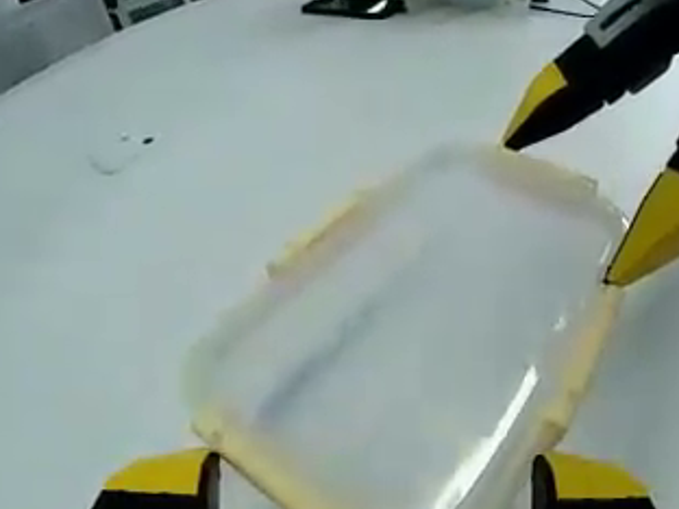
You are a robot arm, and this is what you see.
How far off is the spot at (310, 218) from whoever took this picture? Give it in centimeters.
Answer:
Roughly 29.9 cm.
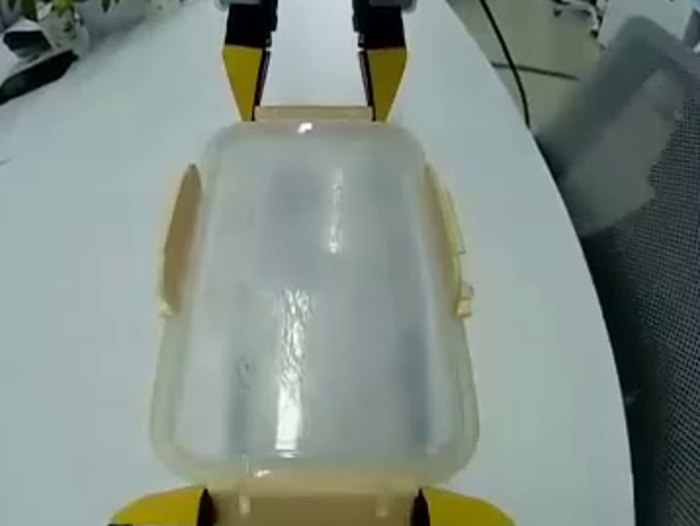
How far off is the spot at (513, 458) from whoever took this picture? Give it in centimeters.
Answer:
Roughly 20.6 cm.
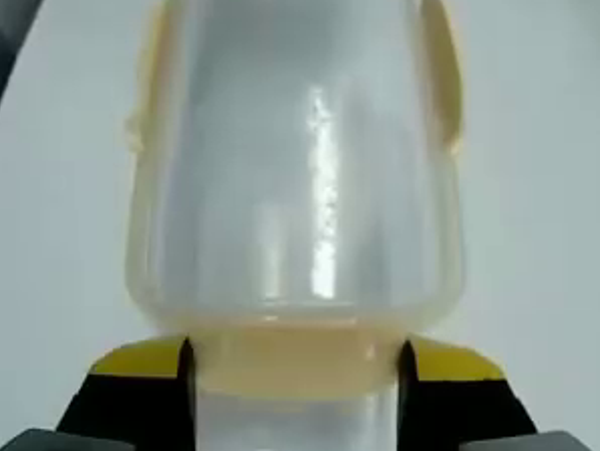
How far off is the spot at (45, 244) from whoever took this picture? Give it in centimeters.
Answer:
Roughly 21.8 cm.
